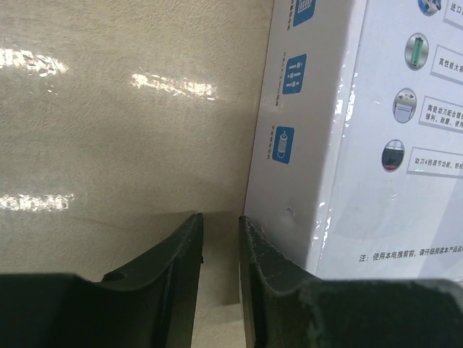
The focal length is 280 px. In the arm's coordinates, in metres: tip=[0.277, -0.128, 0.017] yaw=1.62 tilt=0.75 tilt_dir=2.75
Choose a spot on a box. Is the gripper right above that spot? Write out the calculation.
Box: pixel (356, 188)
Where the gripper would land: (215, 218)
Offset right in the image ~ 0.043 m
Offset up in the image ~ 0.026 m
Image right, in the arm's axes = (cos(yaw), sin(yaw)) = (cos(1.62), sin(1.62)) = (-0.049, 0.999)
Image up, in the arm's axes = (-sin(yaw), cos(yaw)) = (-0.999, -0.049)
Move = offset right * image right + offset up * image up = 0.043 * (-0.049, 0.999) + 0.026 * (-0.999, -0.049) = (-0.028, 0.042) m
Goal = tip + move = (0.277, -0.128) + (-0.028, 0.042) = (0.249, -0.086) m
Length of the move = sqrt((-0.028)**2 + 0.042**2) = 0.050 m
Lined up (within 0.02 m)? 0.050 >= 0.02, so no
